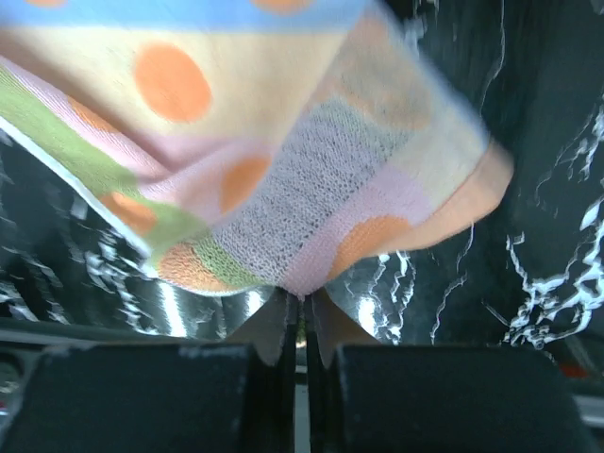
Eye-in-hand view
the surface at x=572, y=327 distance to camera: 26.3cm
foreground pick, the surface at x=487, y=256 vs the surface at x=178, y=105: the surface at x=178, y=105
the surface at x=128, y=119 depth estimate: 20.1cm
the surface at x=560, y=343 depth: 27.2cm
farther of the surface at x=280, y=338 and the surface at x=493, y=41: the surface at x=493, y=41
